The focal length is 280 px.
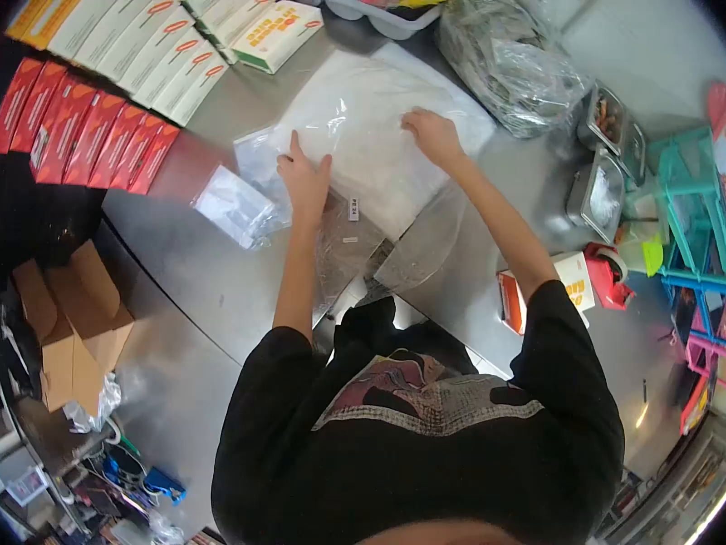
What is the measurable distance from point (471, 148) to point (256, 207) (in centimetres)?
40.5

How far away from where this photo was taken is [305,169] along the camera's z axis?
1.333ft

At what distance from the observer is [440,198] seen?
1.520 ft

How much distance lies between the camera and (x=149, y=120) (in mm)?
369

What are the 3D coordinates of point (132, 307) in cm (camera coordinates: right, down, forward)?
(-58.3, 8.8, 52.9)

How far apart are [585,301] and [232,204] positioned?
27.20 inches

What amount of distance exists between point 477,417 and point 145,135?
69.0 cm

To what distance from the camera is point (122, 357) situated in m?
0.56

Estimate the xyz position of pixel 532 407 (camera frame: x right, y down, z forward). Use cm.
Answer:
(15.4, 12.1, 19.8)

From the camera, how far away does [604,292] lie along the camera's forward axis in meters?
0.44

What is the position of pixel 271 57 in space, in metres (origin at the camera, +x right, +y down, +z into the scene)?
(-0.177, -0.424, 0.409)

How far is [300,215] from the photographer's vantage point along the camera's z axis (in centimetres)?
39.6

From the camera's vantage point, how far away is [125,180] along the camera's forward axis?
0.41 m

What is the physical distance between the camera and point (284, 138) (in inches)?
16.73

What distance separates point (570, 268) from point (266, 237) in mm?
564

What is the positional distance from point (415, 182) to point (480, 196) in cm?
15.0

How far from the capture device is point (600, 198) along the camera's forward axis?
386 millimetres

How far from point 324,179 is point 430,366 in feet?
1.03
